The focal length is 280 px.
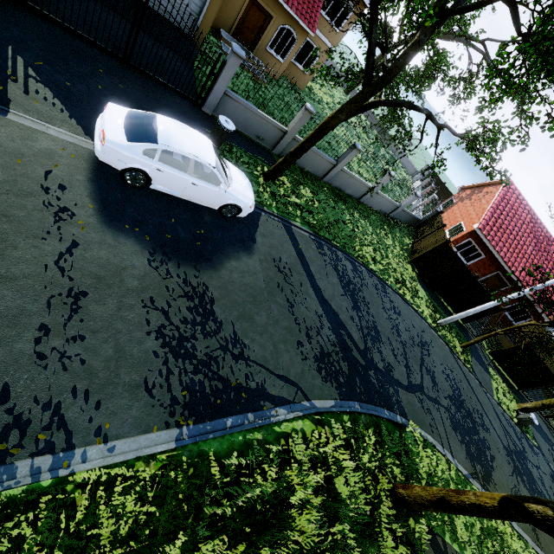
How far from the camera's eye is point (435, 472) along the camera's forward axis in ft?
31.2

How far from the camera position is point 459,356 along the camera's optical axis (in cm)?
1642

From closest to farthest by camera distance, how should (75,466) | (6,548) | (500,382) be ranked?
1. (6,548)
2. (75,466)
3. (500,382)

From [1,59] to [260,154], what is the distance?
8.27 metres

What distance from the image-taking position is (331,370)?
8.63 m

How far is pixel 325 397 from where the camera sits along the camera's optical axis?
796 cm

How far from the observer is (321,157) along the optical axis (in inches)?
568

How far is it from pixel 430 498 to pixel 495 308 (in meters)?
15.8

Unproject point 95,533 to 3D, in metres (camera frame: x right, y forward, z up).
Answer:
(-2.53, 3.87, -3.58)

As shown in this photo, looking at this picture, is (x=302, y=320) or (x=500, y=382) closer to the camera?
(x=302, y=320)

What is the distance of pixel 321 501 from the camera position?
6148 millimetres

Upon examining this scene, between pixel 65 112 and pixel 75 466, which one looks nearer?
pixel 75 466

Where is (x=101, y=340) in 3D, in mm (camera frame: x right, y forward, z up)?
(-3191, 5043, -1158)

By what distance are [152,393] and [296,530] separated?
4.00m

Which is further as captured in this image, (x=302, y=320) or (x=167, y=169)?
(x=302, y=320)

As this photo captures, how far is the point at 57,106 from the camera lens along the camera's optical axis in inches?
268

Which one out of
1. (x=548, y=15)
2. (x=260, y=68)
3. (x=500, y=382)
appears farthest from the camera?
(x=500, y=382)

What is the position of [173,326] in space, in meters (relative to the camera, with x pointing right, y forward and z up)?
(-2.25, 6.04, -1.08)

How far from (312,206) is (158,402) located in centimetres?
1085

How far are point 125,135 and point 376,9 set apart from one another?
8230 millimetres

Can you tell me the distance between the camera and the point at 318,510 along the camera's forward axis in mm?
5777

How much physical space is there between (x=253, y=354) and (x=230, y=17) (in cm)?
1799

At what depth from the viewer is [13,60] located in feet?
21.6
